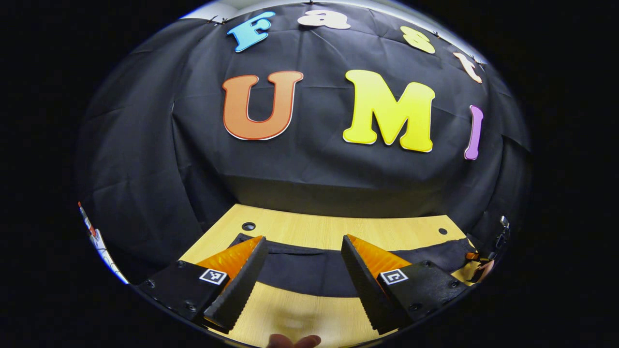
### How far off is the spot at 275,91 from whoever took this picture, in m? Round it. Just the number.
0.52

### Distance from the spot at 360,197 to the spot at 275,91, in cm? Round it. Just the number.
61

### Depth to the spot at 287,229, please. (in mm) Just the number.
625

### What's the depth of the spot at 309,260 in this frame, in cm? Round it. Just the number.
44

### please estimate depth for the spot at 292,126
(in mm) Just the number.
556

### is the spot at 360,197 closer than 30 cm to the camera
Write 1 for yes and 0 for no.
0

